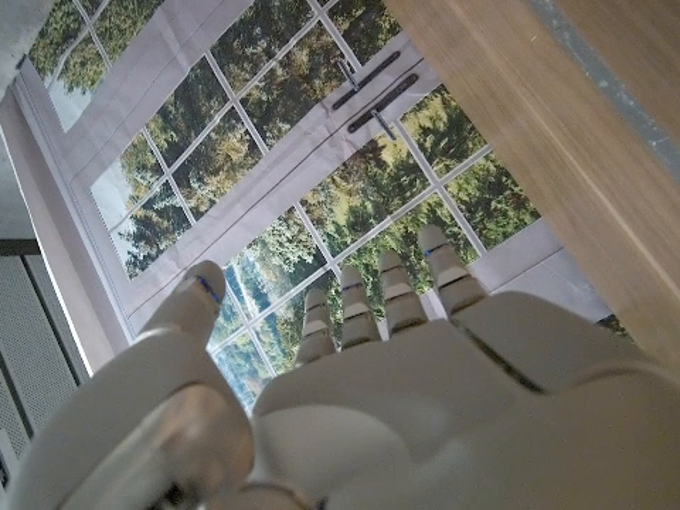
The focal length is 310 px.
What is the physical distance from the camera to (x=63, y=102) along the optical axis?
700mm

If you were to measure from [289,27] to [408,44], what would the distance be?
20.7 centimetres

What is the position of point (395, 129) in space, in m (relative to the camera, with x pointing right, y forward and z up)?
(0.084, 0.507, 0.179)

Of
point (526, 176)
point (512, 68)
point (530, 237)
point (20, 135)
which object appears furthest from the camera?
point (20, 135)

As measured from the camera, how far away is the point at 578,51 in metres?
0.225

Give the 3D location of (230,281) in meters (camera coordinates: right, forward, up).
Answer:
(-0.211, 0.580, -0.046)

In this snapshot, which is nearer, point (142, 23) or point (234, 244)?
point (234, 244)

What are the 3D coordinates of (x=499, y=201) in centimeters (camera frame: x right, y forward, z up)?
(22.5, 48.0, 6.9)

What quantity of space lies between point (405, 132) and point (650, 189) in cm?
31.2

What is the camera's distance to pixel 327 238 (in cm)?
53.2

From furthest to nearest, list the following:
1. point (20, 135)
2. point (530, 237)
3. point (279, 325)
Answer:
point (20, 135)
point (279, 325)
point (530, 237)

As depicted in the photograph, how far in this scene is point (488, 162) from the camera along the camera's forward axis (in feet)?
1.582

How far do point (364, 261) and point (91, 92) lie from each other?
0.714 metres

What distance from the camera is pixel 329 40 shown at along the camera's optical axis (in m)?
0.531

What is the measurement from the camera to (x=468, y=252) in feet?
1.602

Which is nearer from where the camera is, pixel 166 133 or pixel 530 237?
pixel 530 237

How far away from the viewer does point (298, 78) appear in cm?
54.2

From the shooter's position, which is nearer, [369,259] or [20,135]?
[369,259]

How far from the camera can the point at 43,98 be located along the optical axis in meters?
0.722

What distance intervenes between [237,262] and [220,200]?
0.115m

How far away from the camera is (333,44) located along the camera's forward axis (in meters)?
0.530

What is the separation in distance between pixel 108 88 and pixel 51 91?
7.90 inches

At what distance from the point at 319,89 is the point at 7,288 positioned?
1.502 metres
